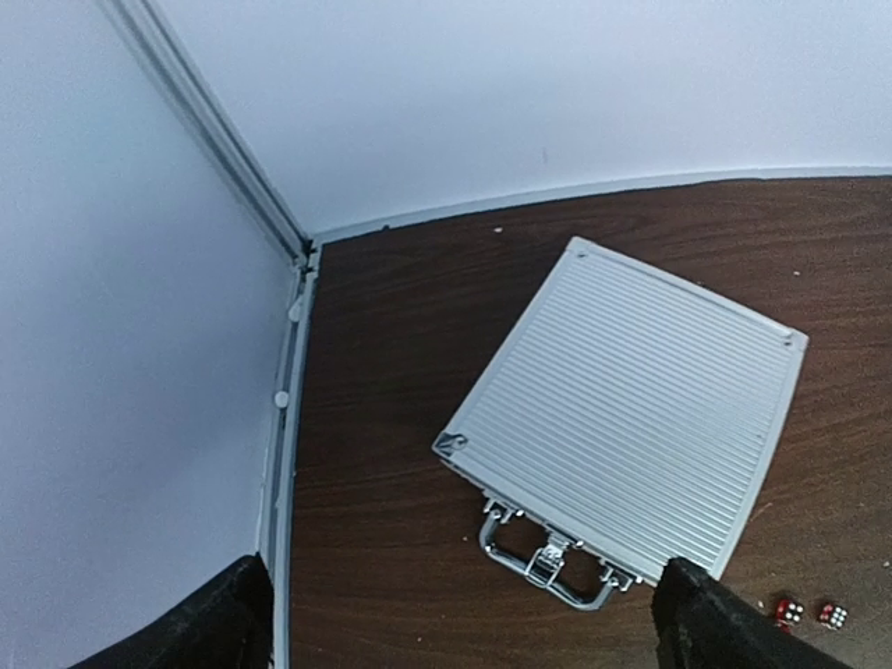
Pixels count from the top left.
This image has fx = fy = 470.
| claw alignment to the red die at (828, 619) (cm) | right by 27, down by 19 |
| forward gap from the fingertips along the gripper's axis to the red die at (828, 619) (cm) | 7 |
